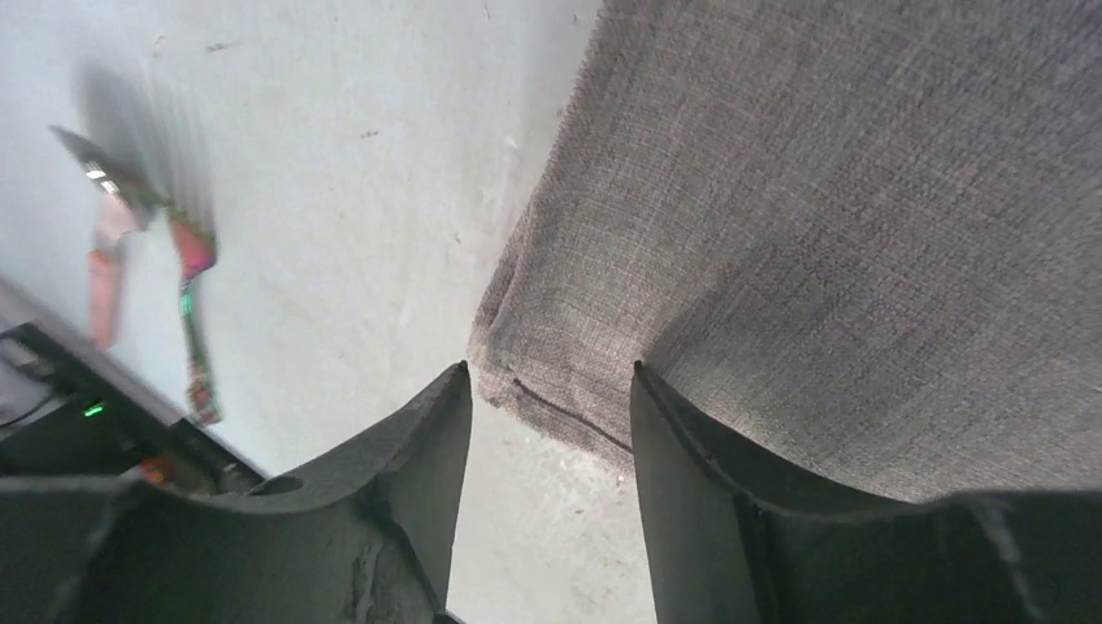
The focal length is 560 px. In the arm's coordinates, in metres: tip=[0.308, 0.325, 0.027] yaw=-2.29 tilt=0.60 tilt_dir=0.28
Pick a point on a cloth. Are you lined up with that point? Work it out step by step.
Cloth: at (808, 233)
Where the gripper would land, going straight down: (566, 358)
Offset right in the image ≈ 0.052 m
Offset up in the image ≈ 0.048 m
Image right, in the arm's axes = (cos(yaw), sin(yaw)) = (cos(-2.29), sin(-2.29)) = (-0.659, -0.752)
Image up, in the arm's axes = (-sin(yaw), cos(yaw)) = (0.752, -0.659)
Move = offset right × image right + offset up × image up = 0.052 × (-0.659, -0.752) + 0.048 × (0.752, -0.659) = (0.002, -0.071) m
Goal = tip + move = (0.308, 0.325) + (0.002, -0.071) = (0.310, 0.254) m
Distance to move = √(0.002² + (-0.071)²) = 0.071 m
Lined up (within 0.02 m)? 0.071 ≥ 0.02, so no
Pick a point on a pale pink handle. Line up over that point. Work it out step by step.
Pale pink handle: at (102, 263)
Where the gripper would land, going straight down: (566, 358)
Offset right in the image ≈ -0.251 m
Offset up in the image ≈ -0.032 m, ignoring height (the point only appears above the landing spot because of the viewpoint)
Image right, in the arm's axes = (cos(yaw), sin(yaw)) = (cos(-2.29), sin(-2.29)) = (-0.659, -0.752)
Image up, in the arm's axes = (-sin(yaw), cos(yaw)) = (0.752, -0.659)
Move = offset right × image right + offset up × image up = -0.251 × (-0.659, -0.752) + (-0.032) × (0.752, -0.659) = (0.141, 0.210) m
Goal = tip + move = (0.308, 0.325) + (0.141, 0.210) = (0.449, 0.535) m
Distance to move = √(0.141² + 0.210²) = 0.253 m
Lined up to begin with (within 0.02 m)? 0.253 ≥ 0.02, so no
